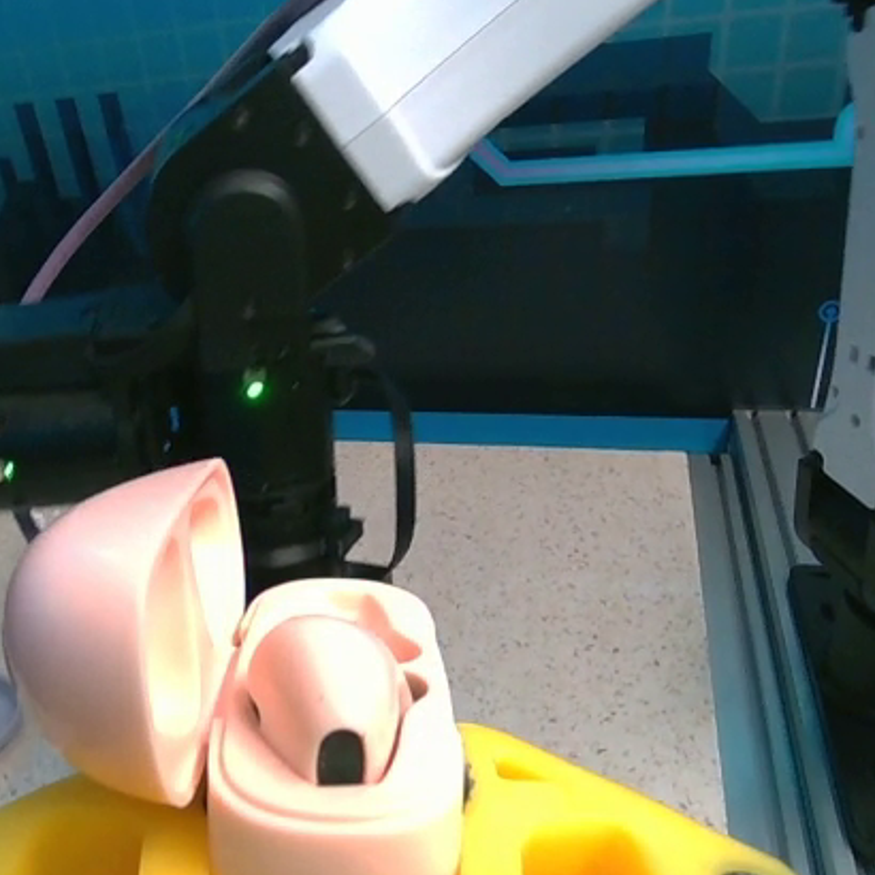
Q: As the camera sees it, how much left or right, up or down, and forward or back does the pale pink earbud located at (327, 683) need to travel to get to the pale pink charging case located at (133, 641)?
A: Left by 13mm, up by 4mm and back by 3mm
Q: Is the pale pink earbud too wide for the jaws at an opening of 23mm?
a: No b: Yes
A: a
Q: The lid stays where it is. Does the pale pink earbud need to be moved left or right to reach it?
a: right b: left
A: b
